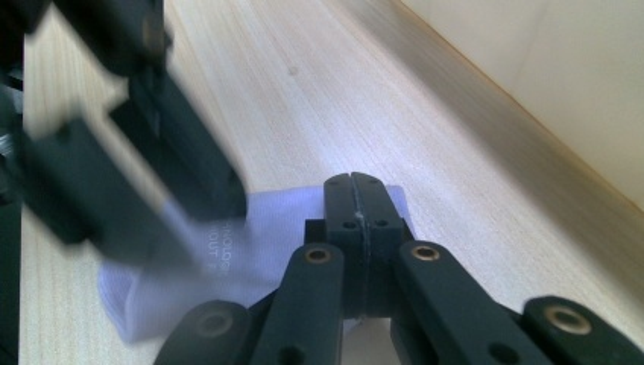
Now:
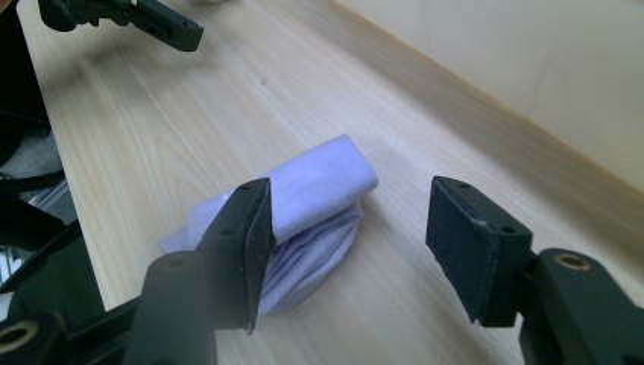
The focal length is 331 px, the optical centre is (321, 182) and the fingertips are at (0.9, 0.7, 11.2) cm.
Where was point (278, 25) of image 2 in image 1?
[323, 9]
